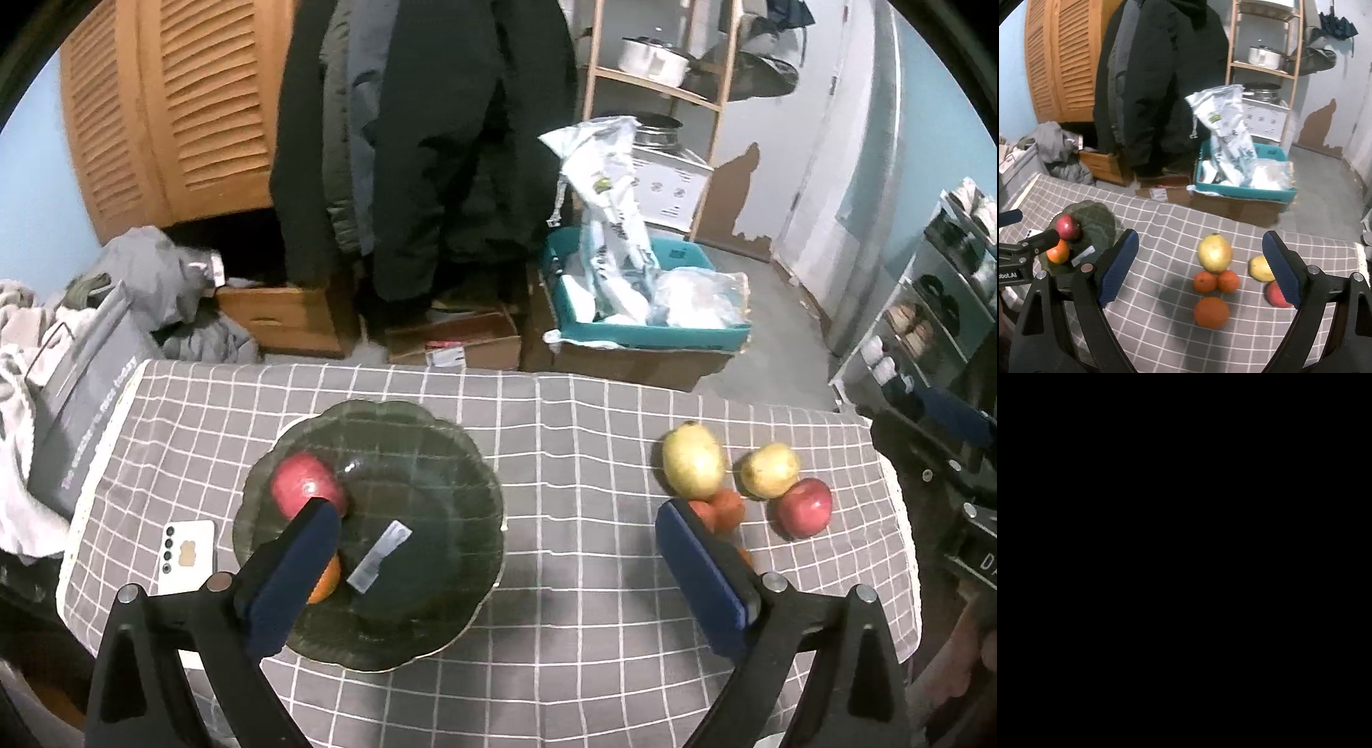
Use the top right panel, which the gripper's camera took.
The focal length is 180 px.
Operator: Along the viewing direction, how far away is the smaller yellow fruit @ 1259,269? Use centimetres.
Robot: 30.2 cm
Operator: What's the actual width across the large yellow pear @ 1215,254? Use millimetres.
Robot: 68 mm
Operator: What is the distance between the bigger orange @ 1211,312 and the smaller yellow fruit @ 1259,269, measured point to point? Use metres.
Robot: 0.125 m
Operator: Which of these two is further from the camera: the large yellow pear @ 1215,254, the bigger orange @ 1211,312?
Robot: the large yellow pear
